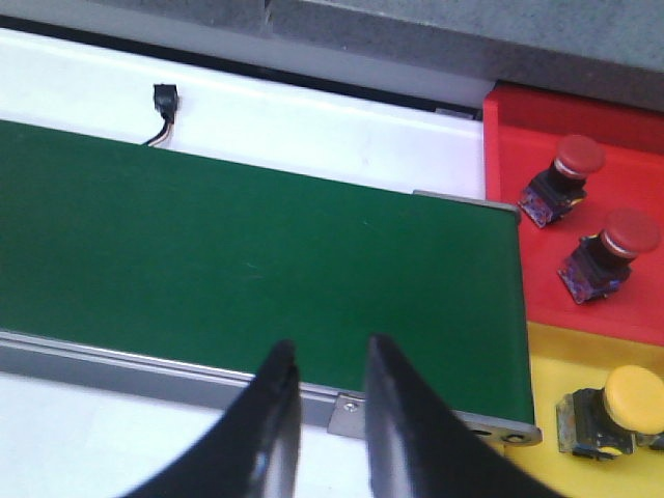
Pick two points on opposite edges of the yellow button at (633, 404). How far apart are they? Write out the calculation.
Actual size ≈ 3.6 cm
Edge pixels: (633, 365), (633, 430)
Apparent size = 430 - 365 = 65 px
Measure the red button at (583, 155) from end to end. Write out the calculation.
Actual size ≈ 3.6 cm
Edge pixels: (558, 143), (601, 165)
Apparent size = sqrt((601 - 558)^2 + (165 - 143)^2) = 48 px
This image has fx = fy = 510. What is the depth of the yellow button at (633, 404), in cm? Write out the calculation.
Depth = focal length * actual size / apparent size = 510 * 3.6 / 65 = 28.2 cm
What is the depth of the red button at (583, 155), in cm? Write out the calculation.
Depth = focal length * actual size / apparent size = 510 * 3.6 / 48 = 38.2 cm
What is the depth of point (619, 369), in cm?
29.5
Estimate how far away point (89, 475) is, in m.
0.306
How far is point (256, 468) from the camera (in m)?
0.066
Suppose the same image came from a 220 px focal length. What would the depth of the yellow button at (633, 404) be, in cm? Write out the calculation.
Depth = focal length * actual size / apparent size = 220 * 3.6 / 65 = 12.2 cm
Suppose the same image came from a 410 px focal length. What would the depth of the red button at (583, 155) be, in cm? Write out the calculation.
Depth = focal length * actual size / apparent size = 410 * 3.6 / 48 = 30.8 cm
